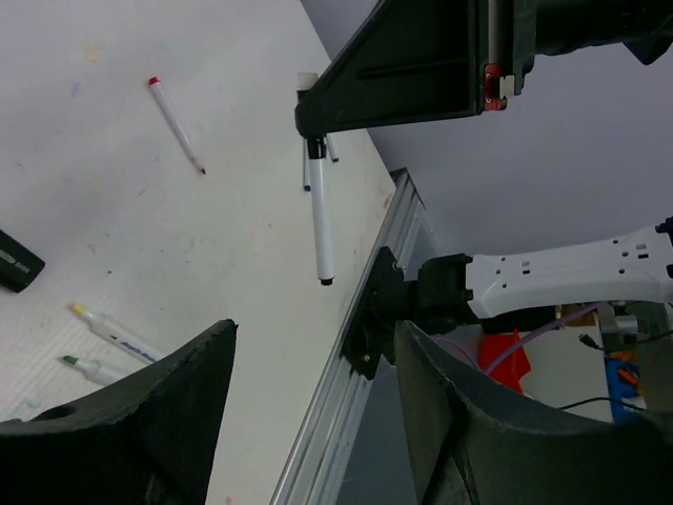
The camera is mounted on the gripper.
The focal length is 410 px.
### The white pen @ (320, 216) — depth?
19.9 cm.

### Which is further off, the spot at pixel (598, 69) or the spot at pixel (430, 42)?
The spot at pixel (598, 69).

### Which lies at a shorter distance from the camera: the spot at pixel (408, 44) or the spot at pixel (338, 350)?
The spot at pixel (408, 44).

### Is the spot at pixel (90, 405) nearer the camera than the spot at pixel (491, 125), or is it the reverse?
The spot at pixel (90, 405).

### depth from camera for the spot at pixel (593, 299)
43.7 cm.

